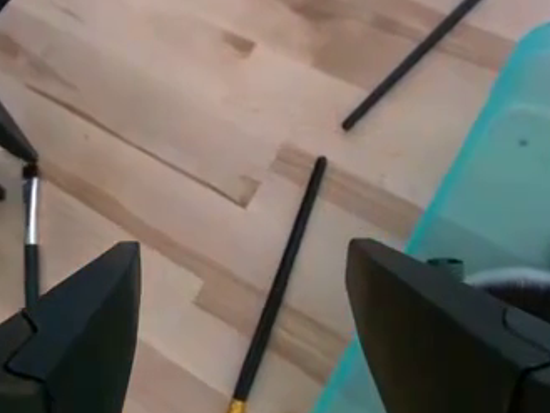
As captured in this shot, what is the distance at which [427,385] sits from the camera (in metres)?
0.09

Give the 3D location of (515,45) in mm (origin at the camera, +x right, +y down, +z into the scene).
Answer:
(123, -83, 293)

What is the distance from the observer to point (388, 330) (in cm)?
9.8

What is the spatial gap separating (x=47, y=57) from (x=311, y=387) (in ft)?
0.83

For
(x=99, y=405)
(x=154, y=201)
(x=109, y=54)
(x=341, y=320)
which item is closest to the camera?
(x=99, y=405)

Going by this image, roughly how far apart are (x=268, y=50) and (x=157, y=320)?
0.16 metres

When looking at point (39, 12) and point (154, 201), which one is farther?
point (39, 12)

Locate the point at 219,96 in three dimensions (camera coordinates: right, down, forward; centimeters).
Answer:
(-3.2, -6.4, 31.0)

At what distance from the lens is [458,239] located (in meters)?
0.28

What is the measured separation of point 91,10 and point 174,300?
0.633 feet

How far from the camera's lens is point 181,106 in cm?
31.1

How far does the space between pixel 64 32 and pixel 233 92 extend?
0.12 meters

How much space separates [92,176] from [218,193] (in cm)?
7.7

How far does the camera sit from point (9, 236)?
31.0 centimetres

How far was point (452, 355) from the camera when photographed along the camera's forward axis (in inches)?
3.18

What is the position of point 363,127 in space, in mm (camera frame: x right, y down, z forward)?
(46, -42, 295)

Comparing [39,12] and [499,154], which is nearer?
[499,154]

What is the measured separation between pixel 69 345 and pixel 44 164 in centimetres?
28.0

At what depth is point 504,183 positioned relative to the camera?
0.919 feet

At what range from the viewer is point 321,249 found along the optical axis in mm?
285

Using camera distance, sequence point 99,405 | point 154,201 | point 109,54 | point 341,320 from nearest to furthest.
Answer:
point 99,405 < point 341,320 < point 154,201 < point 109,54

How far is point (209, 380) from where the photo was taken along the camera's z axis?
280 millimetres

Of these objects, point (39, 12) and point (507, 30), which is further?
point (39, 12)
